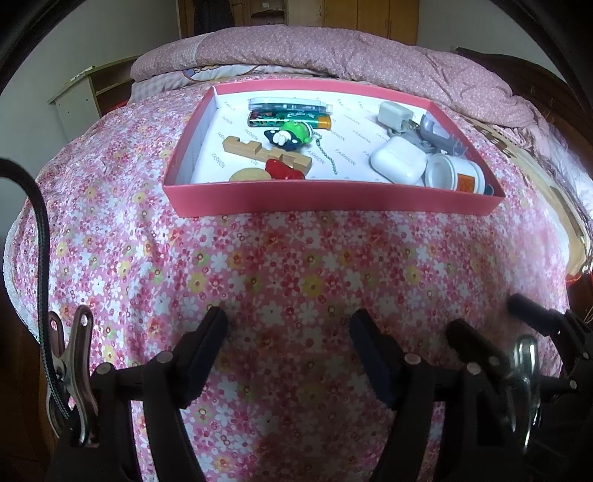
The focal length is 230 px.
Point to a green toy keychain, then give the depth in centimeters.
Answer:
[294,134], 16.3 centimeters

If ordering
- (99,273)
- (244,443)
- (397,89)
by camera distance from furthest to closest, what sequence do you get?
(397,89)
(99,273)
(244,443)

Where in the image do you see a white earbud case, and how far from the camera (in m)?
[398,159], 0.156 m

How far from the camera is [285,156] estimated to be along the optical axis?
16.3 centimetres

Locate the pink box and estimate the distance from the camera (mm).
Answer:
(333, 196), 137 mm

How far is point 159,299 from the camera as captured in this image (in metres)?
0.122

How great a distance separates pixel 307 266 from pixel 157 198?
0.424 ft

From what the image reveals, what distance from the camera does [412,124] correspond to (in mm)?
201

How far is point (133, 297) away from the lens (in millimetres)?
121

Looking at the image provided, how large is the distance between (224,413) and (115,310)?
0.317 ft

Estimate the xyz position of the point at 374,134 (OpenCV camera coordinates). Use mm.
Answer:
(91, -123, 200)

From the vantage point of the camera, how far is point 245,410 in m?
0.095

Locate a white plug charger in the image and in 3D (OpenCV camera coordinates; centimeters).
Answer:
[392, 116], at (11.2, -14.4, 19.0)

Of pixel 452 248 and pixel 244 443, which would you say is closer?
pixel 244 443

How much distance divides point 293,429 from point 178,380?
66mm

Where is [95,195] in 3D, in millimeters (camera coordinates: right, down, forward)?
(-178, -53, 151)

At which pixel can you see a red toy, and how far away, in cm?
(283, 169), 15.5 cm

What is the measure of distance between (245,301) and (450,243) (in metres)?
0.155

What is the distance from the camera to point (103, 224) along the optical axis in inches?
5.83

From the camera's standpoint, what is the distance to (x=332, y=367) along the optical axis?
0.350ft

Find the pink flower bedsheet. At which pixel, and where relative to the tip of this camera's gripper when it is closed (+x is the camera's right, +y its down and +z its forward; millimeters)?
(281,259), offset (-3, -31, 4)

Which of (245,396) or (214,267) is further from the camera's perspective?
(214,267)

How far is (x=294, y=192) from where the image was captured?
0.432 ft
